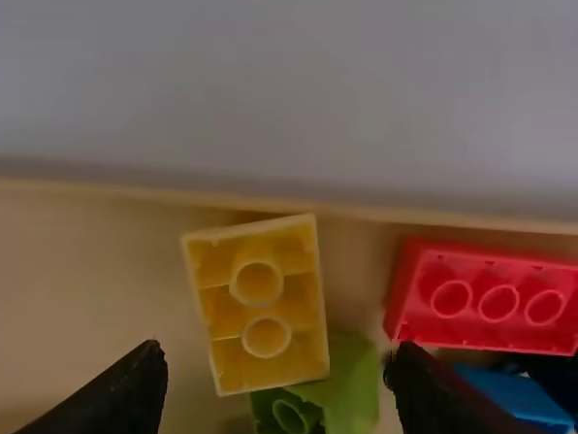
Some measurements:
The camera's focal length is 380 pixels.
> The red block at (x=491, y=295): still ahead of the fingertips after they advance 5 centimetres in the direction they face? Yes or no?
No
> What's the depth to the yellow block at (x=263, y=305)? A rough figure will do. Write numbers in words.
Ten centimetres
> Is the red block at (x=491, y=295) leftwards compared to the claw? Yes or no?
No
